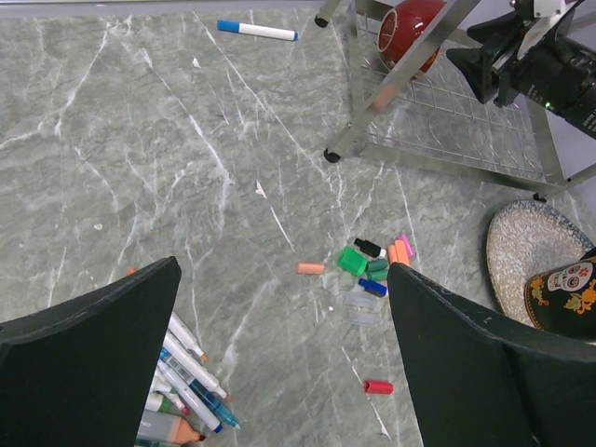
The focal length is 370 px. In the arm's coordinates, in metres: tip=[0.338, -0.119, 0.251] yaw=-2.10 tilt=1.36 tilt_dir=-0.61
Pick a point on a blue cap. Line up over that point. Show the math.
Blue cap: pixel (373, 288)
Where the gripper would land: (206, 348)
Gap right in the picture ≈ 0.184 m
Gap up in the picture ≈ 0.078 m
Picture right, in the arm's axes = (cos(yaw), sin(yaw)) = (cos(-2.10), sin(-2.10)) = (-0.505, -0.863)
Picture up, in the arm's axes = (-sin(yaw), cos(yaw)) = (0.863, -0.505)
Move = gap right · picture right + gap up · picture up = 0.184 · (-0.505, -0.863) + 0.078 · (0.863, -0.505) = (-0.026, -0.198) m
Target = tip + move = (0.338, -0.119) + (-0.026, -0.198) = (0.312, -0.317) m
Distance to move = √((-0.026)² + (-0.198)²) = 0.200 m
Lined up to begin with (within 0.02 m)? 0.200 ≥ 0.02, so no
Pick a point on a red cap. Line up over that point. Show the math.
Red cap: pixel (373, 386)
Where the gripper would land: (206, 348)
Gap right in the picture ≈ 0.178 m
Gap up in the picture ≈ -0.029 m
Picture right, in the arm's axes = (cos(yaw), sin(yaw)) = (cos(-2.10), sin(-2.10)) = (-0.505, -0.863)
Picture up, in the arm's axes = (-sin(yaw), cos(yaw)) = (0.863, -0.505)
Move = gap right · picture right + gap up · picture up = 0.178 · (-0.505, -0.863) + (-0.029) · (0.863, -0.505) = (-0.115, -0.139) m
Target = tip + move = (0.338, -0.119) + (-0.115, -0.139) = (0.223, -0.258) m
Distance to move = √((-0.115)² + (-0.139)²) = 0.180 m
Lined up to begin with (within 0.02 m)? 0.180 ≥ 0.02, so no
